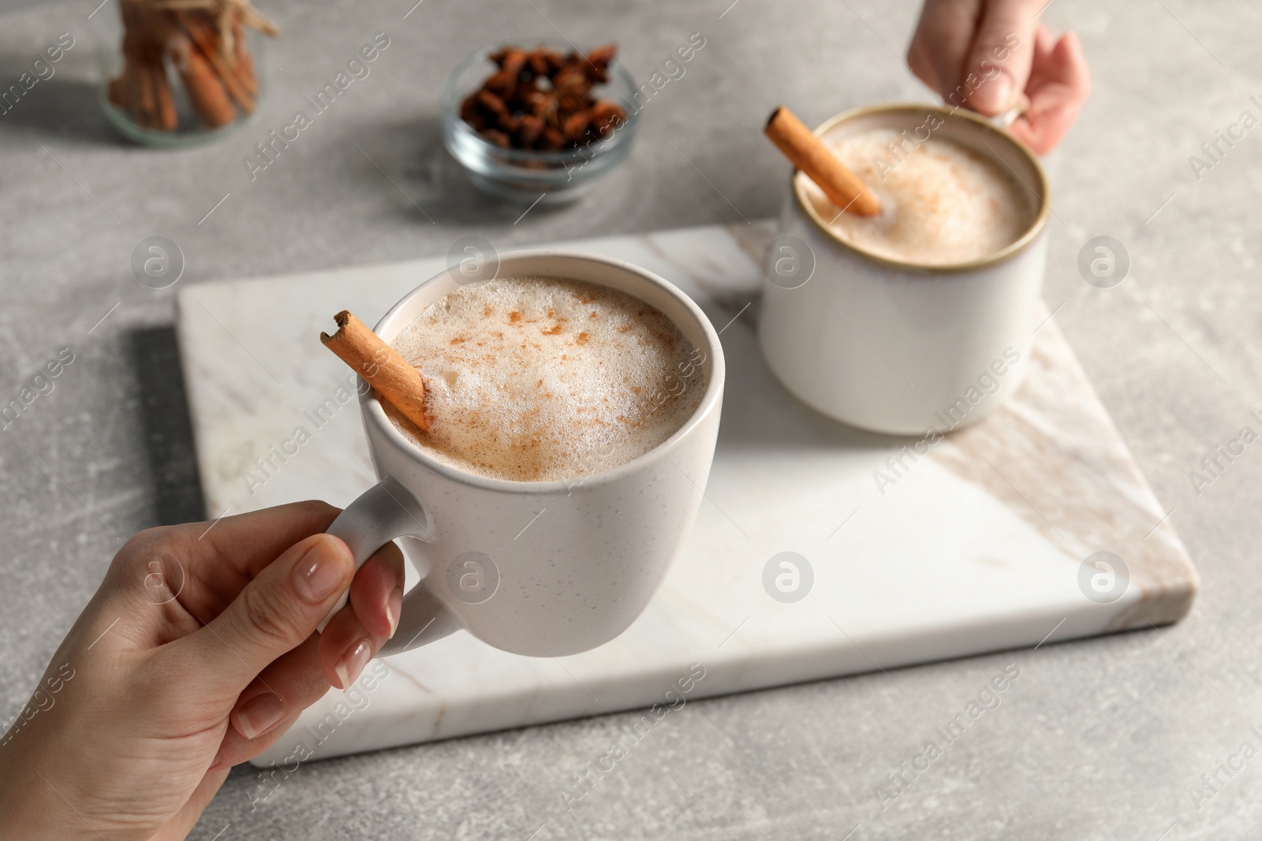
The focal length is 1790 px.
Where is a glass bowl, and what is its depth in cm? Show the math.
Location: (528, 161)
Edge pixels: (445, 132), (629, 149)
Size in the image = sqrt((629 - 445)^2 + (149 - 132)^2) = 185 px
Real size: about 7.0 cm
Depth = focal length * real size / size in the image = 1790 * 7.0 / 185 = 67.7 cm
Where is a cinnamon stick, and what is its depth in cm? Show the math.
Location: (378, 366)
Edge pixels: (334, 317), (428, 430)
Size in the image = sqrt((428 - 334)^2 + (430 - 317)^2) = 147 px
Real size: about 3.6 cm
Depth = focal length * real size / size in the image = 1790 * 3.6 / 147 = 43.8 cm
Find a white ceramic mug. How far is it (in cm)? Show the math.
Location: (538, 527)
Edge pixels: (382, 656), (712, 327)
Size in the image = sqrt((712 - 382)^2 + (656 - 327)^2) = 466 px
Real size: about 11.5 cm
Depth = focal length * real size / size in the image = 1790 * 11.5 / 466 = 44.2 cm
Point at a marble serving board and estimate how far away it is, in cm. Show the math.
Location: (761, 504)
Edge pixels: (201, 466), (1192, 571)
Size in the image = sqrt((1192 - 201)^2 + (571 - 466)^2) = 997 px
Real size: about 30.9 cm
Depth = focal length * real size / size in the image = 1790 * 30.9 / 997 = 55.5 cm
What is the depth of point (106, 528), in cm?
56.5
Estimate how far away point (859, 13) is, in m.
0.793
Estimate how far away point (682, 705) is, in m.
0.526
